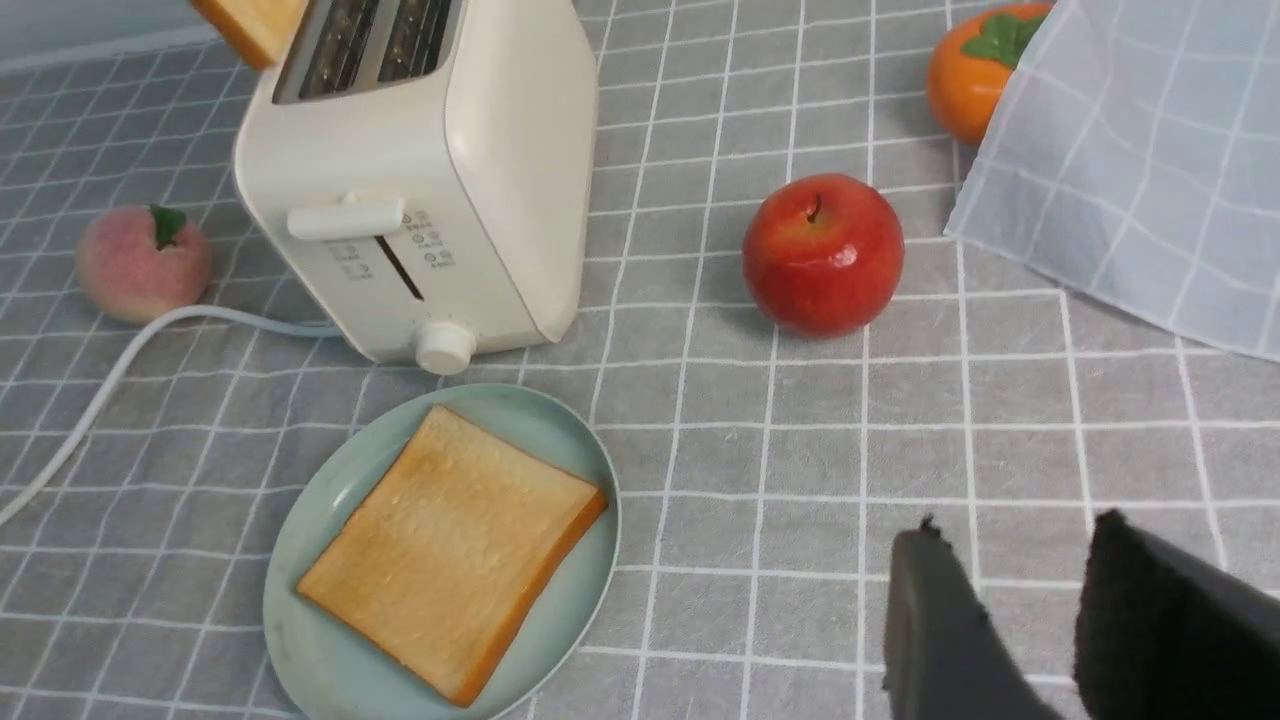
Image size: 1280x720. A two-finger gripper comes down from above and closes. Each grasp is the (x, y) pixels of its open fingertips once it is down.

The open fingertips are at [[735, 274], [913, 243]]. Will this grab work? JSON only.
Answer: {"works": true}

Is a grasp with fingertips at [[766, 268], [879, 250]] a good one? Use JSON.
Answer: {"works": false, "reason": "too_narrow"}

